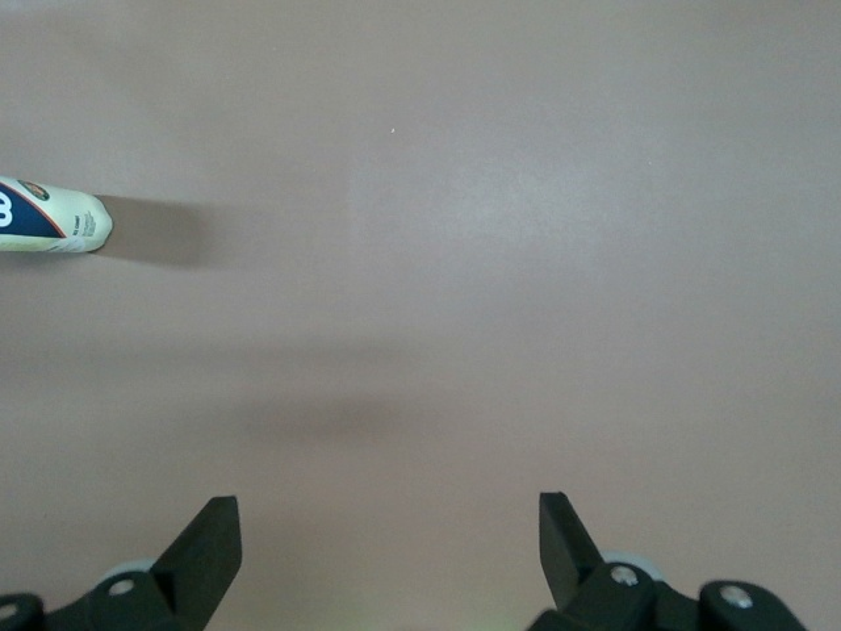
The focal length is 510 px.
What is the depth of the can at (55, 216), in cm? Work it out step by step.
True size ≈ 7.0 cm
Endpoints: (55, 251), (56, 186)
Size in pixels = √((56 − 55)² + (251 − 186)²) = 65 px
Depth = focal length × true size / size in pixels = 510 × 7.0 / 65 = 54.9 cm
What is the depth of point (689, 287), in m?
0.633
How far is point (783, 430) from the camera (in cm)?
65.1
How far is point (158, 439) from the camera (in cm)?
66.5
